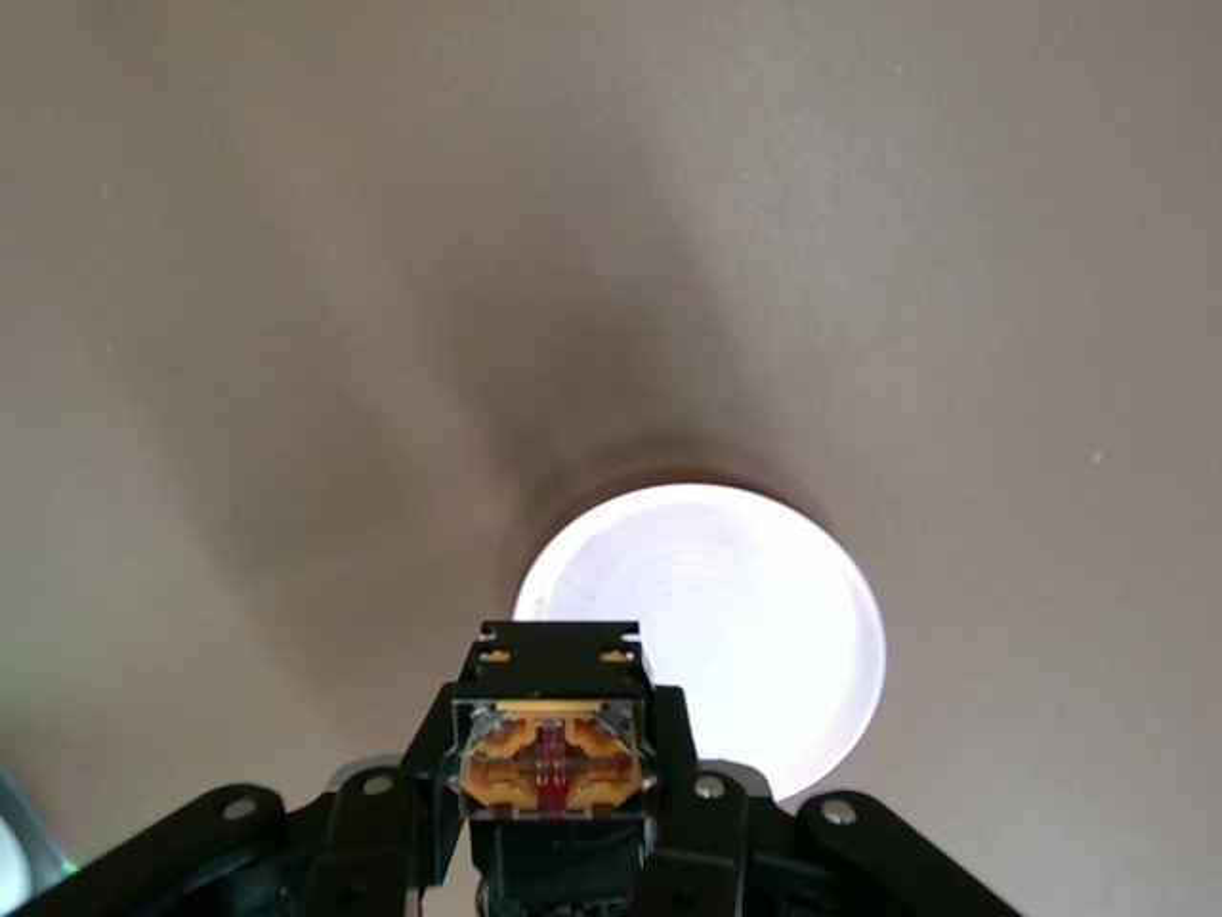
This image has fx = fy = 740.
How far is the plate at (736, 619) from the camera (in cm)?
36.7
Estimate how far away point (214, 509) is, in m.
0.399
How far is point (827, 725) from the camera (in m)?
0.375
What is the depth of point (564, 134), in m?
0.324
